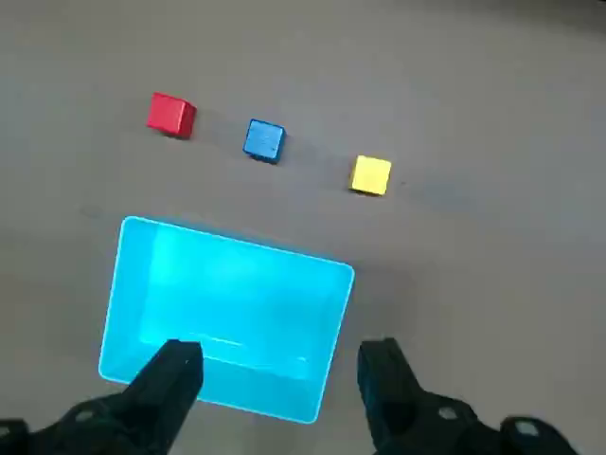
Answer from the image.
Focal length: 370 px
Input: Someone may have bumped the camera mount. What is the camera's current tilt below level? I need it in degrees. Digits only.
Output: 83
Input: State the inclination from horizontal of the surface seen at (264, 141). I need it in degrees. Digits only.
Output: 4
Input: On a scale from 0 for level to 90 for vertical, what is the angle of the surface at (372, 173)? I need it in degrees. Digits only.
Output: 2
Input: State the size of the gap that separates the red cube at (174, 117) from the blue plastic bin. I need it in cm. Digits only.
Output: 12.3
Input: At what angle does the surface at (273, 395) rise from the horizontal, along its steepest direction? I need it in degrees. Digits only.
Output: 86
